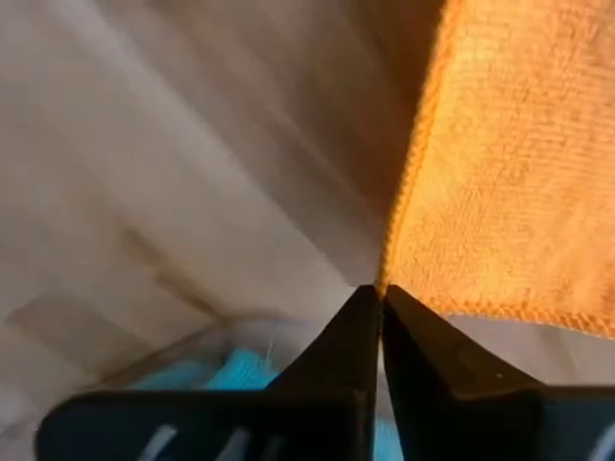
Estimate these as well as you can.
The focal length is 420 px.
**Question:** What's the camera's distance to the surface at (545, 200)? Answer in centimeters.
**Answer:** 10.6 cm

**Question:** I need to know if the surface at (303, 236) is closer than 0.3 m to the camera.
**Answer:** yes

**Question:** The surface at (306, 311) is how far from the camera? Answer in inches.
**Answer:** 5.8 in

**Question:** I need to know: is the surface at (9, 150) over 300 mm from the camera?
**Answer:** no

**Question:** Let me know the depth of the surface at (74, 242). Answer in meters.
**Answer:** 0.140 m

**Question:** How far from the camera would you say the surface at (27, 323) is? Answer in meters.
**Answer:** 0.173 m

